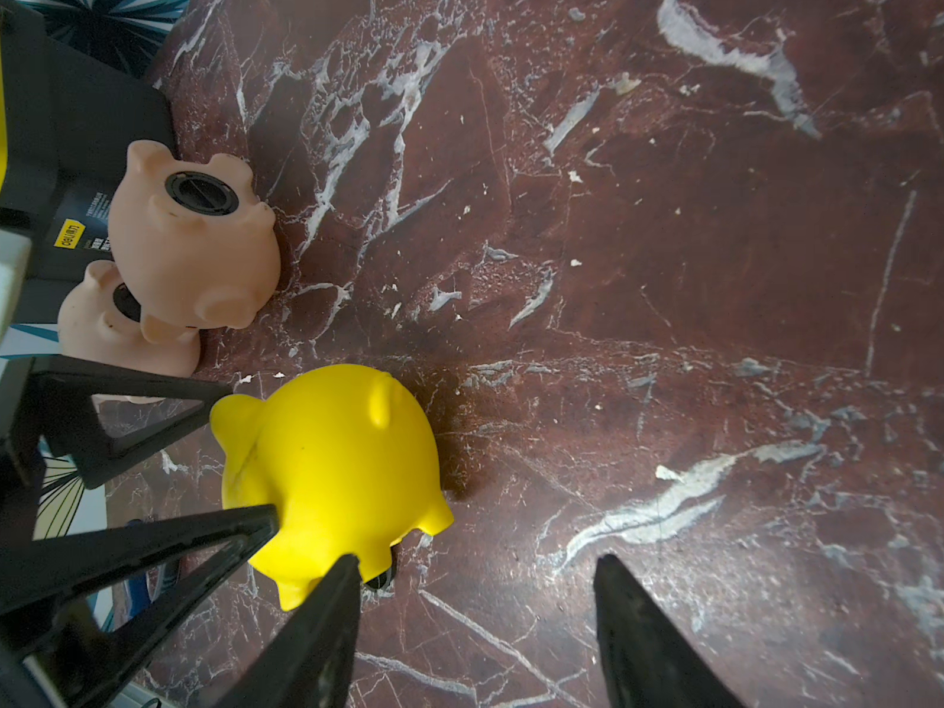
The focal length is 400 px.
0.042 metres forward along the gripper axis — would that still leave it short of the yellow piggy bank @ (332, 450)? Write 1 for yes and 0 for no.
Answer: 1
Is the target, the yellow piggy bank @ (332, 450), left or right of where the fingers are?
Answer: left
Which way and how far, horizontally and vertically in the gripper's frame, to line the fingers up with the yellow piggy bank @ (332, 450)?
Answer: 0.064 metres left; 0.030 metres down
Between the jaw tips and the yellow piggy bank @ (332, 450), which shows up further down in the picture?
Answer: the jaw tips
